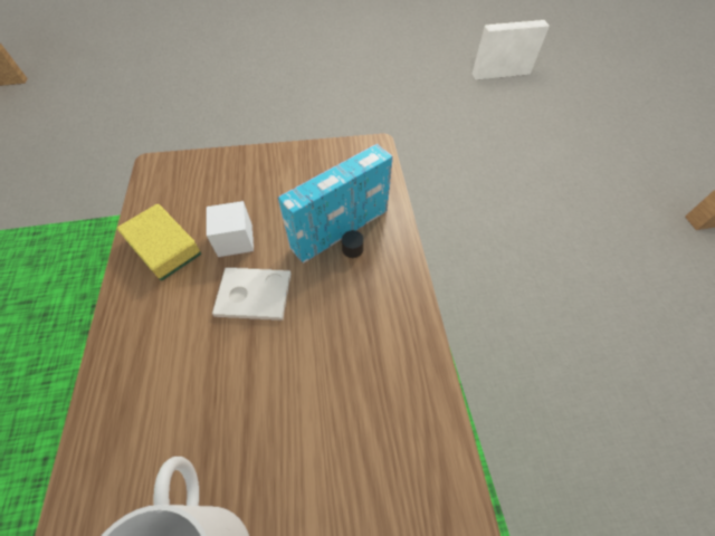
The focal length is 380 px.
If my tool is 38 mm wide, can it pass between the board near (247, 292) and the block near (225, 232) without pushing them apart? no
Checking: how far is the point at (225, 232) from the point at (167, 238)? about 82 mm
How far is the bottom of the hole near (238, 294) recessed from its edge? about 6 mm
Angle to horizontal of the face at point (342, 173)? about 0 deg
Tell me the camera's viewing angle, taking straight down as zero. about 33 deg
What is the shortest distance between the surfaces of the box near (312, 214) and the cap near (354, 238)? about 8 mm
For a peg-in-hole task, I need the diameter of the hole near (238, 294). about 23 mm
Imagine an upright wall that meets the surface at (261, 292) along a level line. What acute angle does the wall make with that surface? about 89 deg
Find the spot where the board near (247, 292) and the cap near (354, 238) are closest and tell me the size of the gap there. about 74 mm
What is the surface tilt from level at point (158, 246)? about 0 deg
